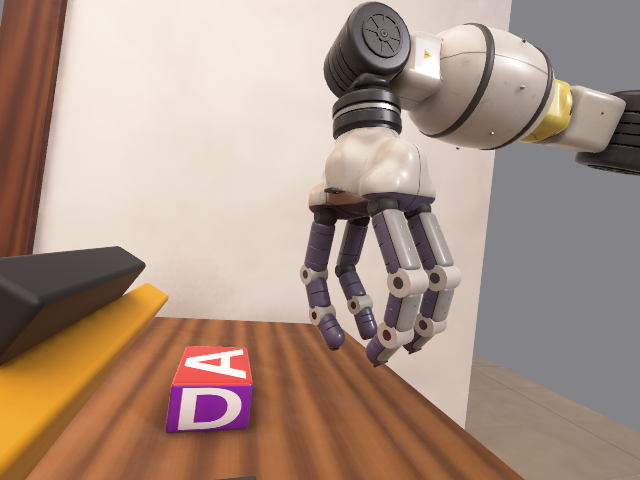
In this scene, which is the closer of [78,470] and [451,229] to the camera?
[78,470]

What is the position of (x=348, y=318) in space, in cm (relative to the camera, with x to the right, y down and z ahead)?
(11.1, 30.7, 119.8)

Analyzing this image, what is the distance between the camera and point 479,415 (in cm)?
197.4

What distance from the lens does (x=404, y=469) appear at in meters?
0.291

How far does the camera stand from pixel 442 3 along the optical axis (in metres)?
1.297

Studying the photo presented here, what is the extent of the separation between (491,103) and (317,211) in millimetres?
250

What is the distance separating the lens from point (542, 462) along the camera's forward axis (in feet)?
5.131

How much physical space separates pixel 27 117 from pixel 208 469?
1104 mm

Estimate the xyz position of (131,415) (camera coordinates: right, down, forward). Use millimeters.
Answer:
(-199, 185, 323)

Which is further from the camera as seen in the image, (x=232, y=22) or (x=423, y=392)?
(x=423, y=392)

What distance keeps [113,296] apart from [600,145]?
2.107 ft

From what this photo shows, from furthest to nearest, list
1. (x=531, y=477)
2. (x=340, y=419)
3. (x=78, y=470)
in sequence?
(x=531, y=477) > (x=340, y=419) > (x=78, y=470)

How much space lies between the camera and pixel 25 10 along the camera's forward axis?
86.9 cm

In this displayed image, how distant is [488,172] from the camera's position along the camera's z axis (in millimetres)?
1380

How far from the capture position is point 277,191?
111.1 centimetres

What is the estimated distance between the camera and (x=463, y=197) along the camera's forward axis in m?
1.343

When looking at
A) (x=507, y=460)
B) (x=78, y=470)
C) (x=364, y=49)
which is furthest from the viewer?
(x=507, y=460)

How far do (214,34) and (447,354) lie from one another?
1533 millimetres

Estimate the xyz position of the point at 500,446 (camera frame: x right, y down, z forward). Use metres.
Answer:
(0.978, 1.119, 1.659)

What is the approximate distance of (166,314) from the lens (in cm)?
101.3

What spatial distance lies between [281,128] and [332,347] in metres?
0.925

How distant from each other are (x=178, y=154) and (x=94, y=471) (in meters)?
0.946

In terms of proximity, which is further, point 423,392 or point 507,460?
point 507,460
